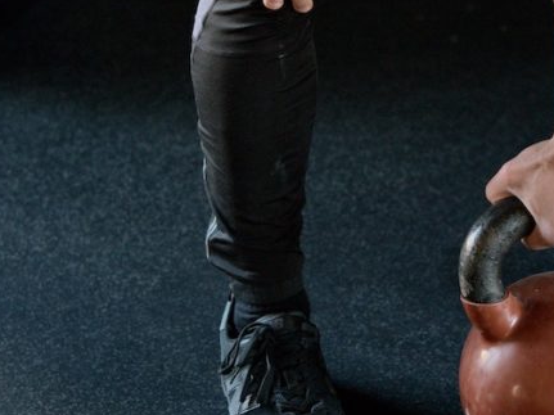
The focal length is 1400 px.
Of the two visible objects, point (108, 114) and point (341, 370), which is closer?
point (341, 370)

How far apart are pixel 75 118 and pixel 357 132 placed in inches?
17.3

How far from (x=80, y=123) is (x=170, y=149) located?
169mm

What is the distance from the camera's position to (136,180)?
1993 millimetres

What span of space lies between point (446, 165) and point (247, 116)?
0.67m

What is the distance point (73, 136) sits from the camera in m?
2.11

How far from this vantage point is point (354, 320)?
1.69m

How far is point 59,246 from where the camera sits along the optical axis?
185cm

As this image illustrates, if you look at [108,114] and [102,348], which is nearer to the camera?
[102,348]

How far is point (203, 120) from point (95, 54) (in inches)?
38.1

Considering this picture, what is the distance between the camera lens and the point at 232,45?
1.36m

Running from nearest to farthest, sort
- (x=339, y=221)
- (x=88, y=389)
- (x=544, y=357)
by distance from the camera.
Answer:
1. (x=544, y=357)
2. (x=88, y=389)
3. (x=339, y=221)

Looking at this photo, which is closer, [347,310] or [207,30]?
[207,30]

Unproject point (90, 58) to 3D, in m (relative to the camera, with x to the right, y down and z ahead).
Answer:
(-0.31, -0.25, 2.33)

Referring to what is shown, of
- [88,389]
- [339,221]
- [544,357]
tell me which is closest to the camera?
[544,357]

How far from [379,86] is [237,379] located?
81cm

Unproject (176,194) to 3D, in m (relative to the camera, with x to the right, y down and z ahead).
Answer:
(-0.14, -0.02, 1.96)

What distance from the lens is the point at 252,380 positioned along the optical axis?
1501 mm

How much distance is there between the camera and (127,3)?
251 cm

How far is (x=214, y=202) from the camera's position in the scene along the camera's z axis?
1470mm

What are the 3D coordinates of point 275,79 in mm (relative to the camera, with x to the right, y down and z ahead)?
(-1, -127, 1379)

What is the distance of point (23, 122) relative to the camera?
2146mm

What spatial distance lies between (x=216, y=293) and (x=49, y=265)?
9.1 inches
